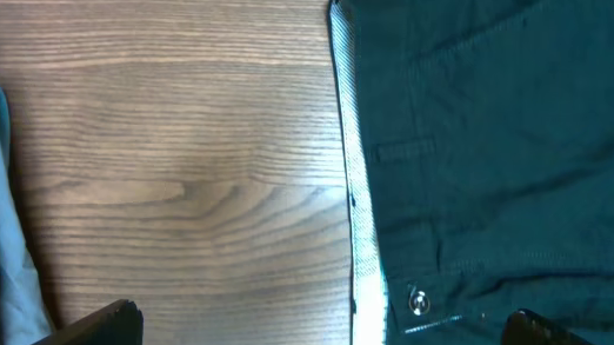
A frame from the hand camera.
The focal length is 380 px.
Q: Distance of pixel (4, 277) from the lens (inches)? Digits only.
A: 10
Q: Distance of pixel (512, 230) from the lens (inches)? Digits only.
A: 11
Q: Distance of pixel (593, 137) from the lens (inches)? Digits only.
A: 11
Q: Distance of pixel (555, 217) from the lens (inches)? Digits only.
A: 11
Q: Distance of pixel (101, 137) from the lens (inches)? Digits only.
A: 11
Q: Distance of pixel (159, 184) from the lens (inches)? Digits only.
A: 11
